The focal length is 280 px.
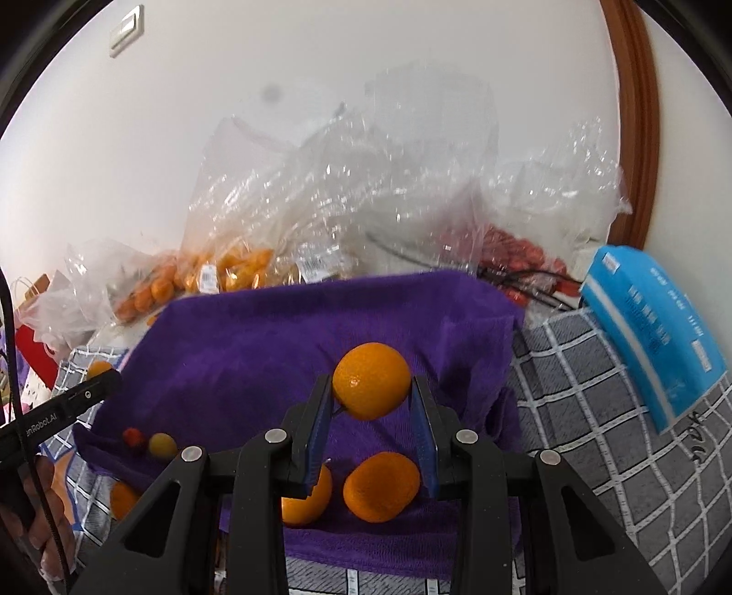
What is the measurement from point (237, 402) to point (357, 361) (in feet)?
0.470

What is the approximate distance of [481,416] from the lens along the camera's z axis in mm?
127

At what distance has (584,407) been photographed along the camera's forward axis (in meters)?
0.146

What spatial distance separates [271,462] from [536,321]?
0.736ft

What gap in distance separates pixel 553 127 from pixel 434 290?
31.6 cm

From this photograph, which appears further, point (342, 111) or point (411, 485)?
point (342, 111)

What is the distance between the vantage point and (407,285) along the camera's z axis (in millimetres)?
239

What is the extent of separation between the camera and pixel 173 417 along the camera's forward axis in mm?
187

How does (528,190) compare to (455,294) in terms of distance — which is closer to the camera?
(455,294)

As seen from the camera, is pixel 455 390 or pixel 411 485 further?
pixel 455 390

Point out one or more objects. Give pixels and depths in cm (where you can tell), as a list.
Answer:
- small red fruit (131, 437)
- blue packet (654, 334)
- rounder orange (372, 380): 10.5 cm
- checked cloth (590, 403): 14.5 cm
- red paper bag (32, 353)

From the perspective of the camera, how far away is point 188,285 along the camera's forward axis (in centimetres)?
34.4

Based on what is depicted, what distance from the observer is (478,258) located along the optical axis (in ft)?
0.809

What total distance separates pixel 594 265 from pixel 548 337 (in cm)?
7.8

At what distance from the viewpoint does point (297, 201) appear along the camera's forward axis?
0.286 m

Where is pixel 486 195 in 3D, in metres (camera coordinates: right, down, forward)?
(0.137, -0.139, 0.299)

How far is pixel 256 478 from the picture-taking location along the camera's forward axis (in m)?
0.057

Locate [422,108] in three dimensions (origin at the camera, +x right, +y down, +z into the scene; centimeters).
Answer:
(3.0, -12.2, 13.6)
